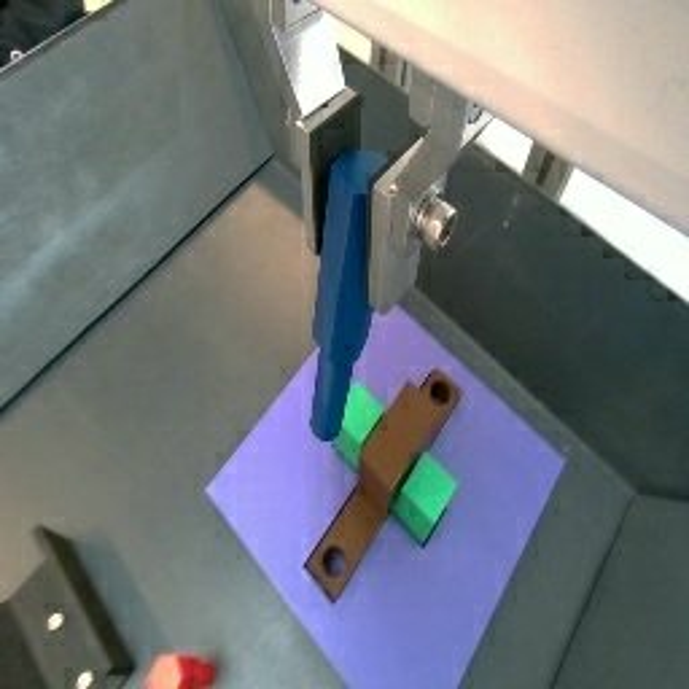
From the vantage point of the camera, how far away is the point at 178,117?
0.53m

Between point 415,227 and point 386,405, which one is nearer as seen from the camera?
point 415,227

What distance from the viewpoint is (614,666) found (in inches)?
13.19

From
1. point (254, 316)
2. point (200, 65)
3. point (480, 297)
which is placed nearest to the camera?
point (480, 297)

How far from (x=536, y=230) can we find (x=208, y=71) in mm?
433

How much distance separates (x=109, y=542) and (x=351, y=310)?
0.38 meters

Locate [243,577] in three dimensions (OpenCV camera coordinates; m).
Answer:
(-0.088, 0.165, 0.394)

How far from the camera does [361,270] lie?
0.14 meters

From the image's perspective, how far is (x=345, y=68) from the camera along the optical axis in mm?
458

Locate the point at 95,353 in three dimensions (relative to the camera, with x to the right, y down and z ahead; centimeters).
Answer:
(-28.1, 0.9, 48.5)

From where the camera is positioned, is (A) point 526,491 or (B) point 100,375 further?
(B) point 100,375

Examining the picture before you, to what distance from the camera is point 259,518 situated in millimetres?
362

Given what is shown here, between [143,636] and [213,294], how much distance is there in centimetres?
28.1

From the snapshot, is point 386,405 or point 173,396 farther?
point 173,396

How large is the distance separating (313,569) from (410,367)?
0.17m

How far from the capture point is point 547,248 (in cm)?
39.2

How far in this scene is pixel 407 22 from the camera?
7.5cm

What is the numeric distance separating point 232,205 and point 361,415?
1.099ft

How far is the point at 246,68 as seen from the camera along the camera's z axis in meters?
0.57

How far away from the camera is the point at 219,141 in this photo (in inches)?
22.01

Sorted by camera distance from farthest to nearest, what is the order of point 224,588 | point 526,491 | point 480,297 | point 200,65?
point 200,65
point 480,297
point 224,588
point 526,491

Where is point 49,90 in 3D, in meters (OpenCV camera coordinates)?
(-0.321, -0.213, 0.465)

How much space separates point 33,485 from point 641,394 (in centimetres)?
59.8
